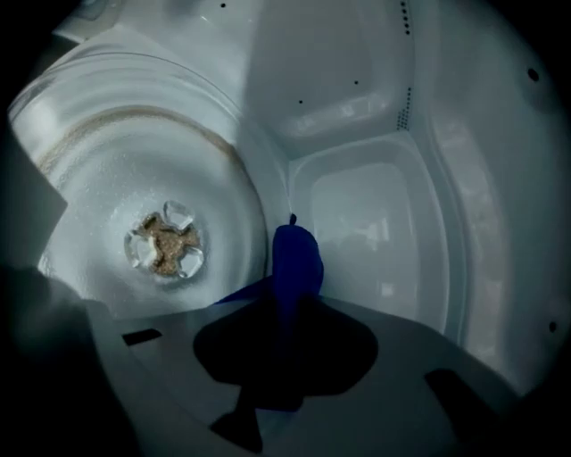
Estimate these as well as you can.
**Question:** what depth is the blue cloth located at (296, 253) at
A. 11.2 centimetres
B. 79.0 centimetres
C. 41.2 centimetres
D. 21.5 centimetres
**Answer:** A. 11.2 centimetres

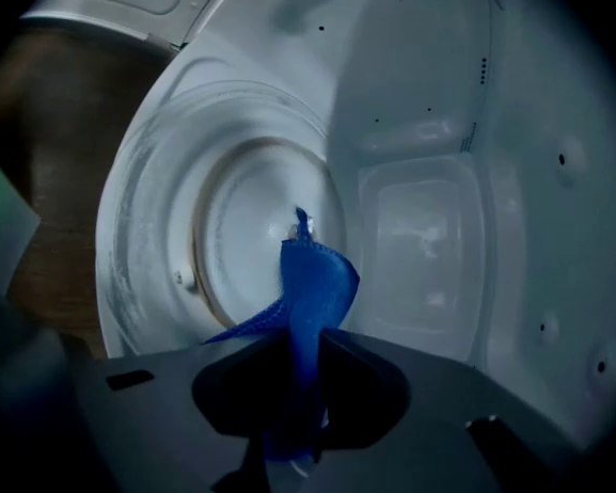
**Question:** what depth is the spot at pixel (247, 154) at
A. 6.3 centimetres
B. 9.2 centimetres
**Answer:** B. 9.2 centimetres

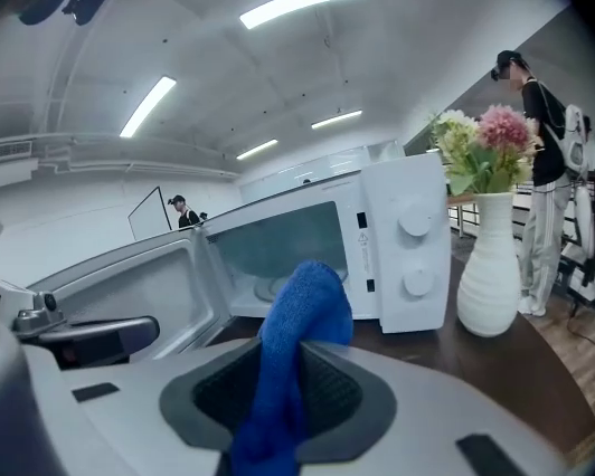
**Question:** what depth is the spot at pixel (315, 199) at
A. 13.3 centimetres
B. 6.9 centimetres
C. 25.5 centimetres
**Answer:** C. 25.5 centimetres

